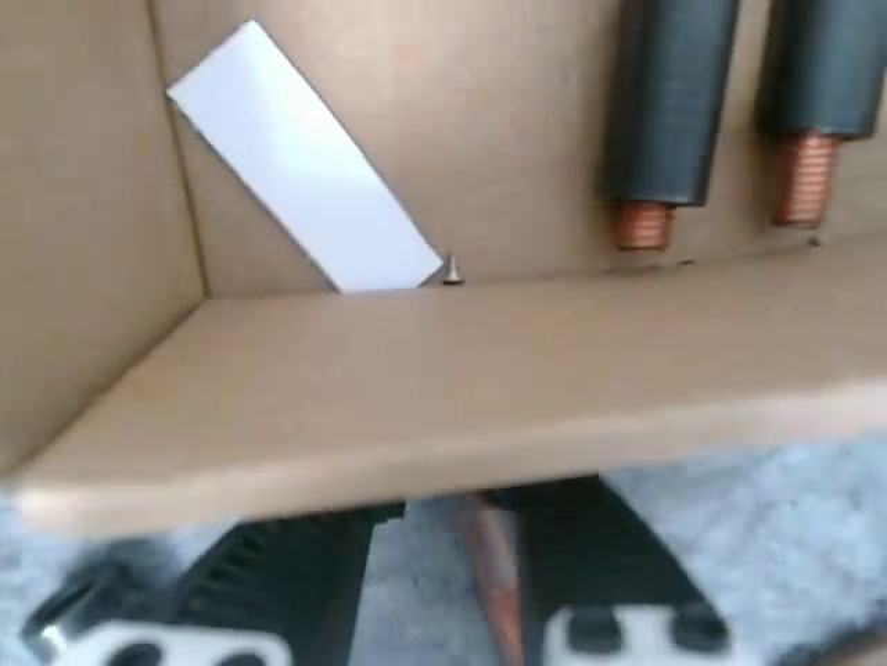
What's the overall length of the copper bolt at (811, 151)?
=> Approximately 1.6 centimetres
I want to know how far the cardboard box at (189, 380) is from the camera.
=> Approximately 7.0 centimetres
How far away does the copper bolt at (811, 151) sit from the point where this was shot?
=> Approximately 10.6 centimetres
